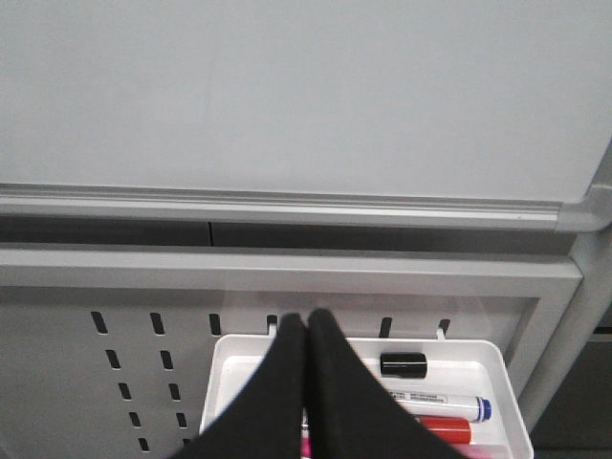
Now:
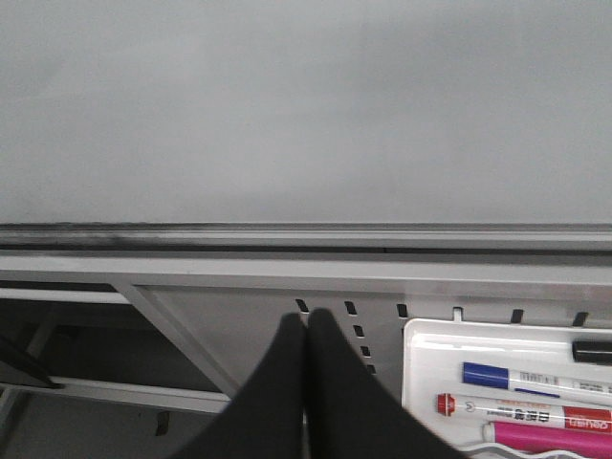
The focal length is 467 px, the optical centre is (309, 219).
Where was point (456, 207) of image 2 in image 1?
[266, 175]
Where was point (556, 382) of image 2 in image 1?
hidden
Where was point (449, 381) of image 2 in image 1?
hidden
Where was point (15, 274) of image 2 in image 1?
out of view
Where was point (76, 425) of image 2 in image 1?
out of view
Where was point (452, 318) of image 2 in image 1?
[267, 333]
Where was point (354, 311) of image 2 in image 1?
[161, 328]
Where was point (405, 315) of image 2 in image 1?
[219, 331]
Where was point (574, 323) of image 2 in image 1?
[380, 334]
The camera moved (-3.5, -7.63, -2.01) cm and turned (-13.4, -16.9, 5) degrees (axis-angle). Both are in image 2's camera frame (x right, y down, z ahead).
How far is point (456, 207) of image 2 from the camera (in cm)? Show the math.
Match in image 1: (266, 175)
Lens distortion: small
With the camera's turn undone = (266, 175) rotated by (13.4, 16.9, -5) degrees = (398, 56)
Shift in y = 56 - 207 = -151 px
Pixels from centre = 56 - 219 = -163 px
Depth = (focal length * move down - pixels from centre * move ahead) / shift = (467 * (-7.63) - (-163) * (-2.01)) / (-151) = (-3563.21 - 327.63) / (-151) = -3890.84 / (-151) = 25.8 cm
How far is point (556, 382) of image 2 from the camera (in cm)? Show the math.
Match in image 1: hidden, so can't triangulate
Estimated depth ~ 31.3 cm
